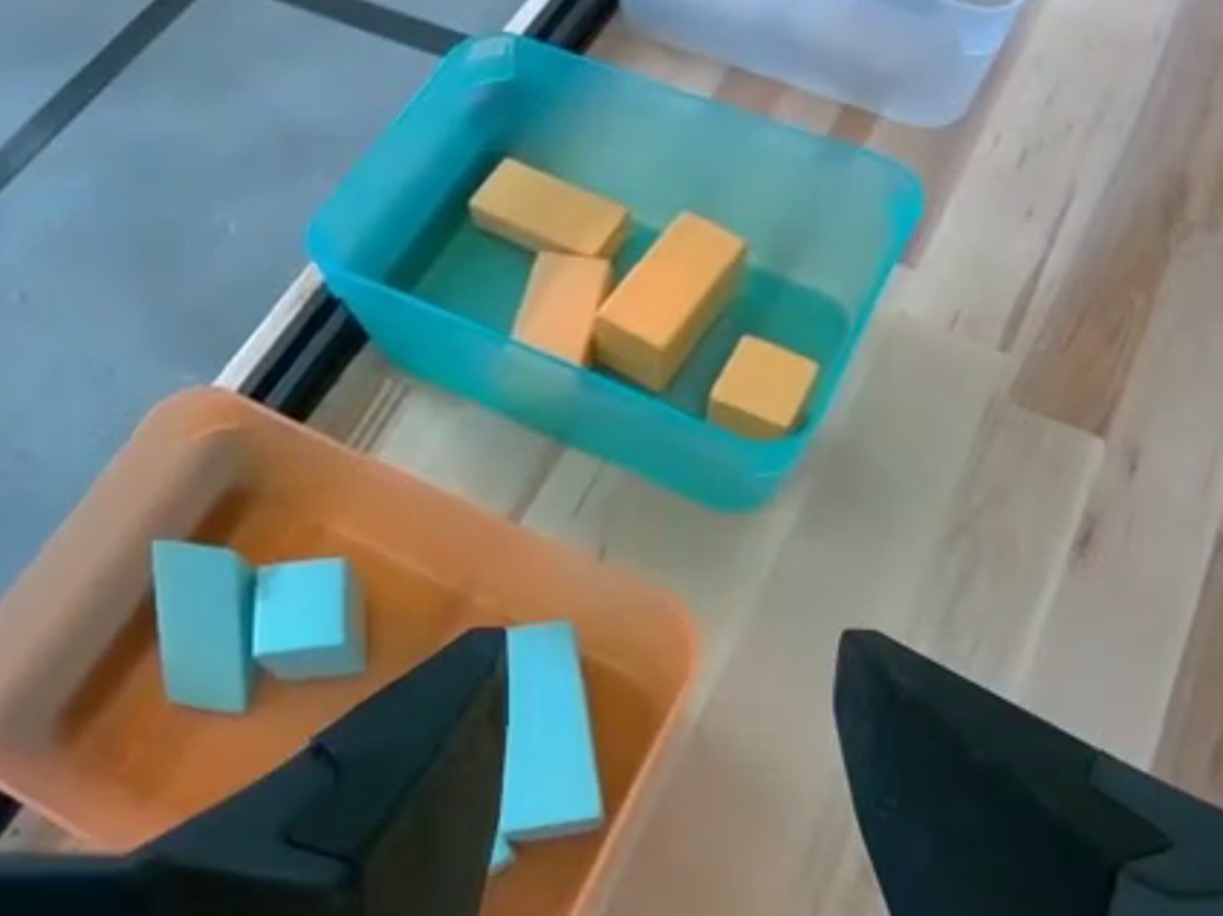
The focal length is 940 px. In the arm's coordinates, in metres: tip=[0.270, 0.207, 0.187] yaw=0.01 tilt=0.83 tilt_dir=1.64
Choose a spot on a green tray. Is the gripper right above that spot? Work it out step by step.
Green tray: pixel (495, 284)
Going straight down, the gripper lands at: (678, 876)
Error right in the image ≈ -0.067 m
Error up in the image ≈ 0.227 m
Image right, in the arm's axes = (cos(yaw), sin(yaw)) = (cos(0.01), sin(0.01)) = (1.000, 0.010)
Image up, in the arm's axes = (-sin(yaw), cos(yaw)) = (-0.010, 1.000)
Move = error right × image right + error up × image up = -0.067 × (1.000, 0.010) + 0.227 × (-0.010, 1.000) = (-0.069, 0.226) m
New position = tip + move = (0.270, 0.207) + (-0.069, 0.226) = (0.201, 0.433) m
Length of the move = √((-0.069)² + 0.226²) = 0.236 m
Lined up (within 0.02 m)? 0.236 ≥ 0.02, so no
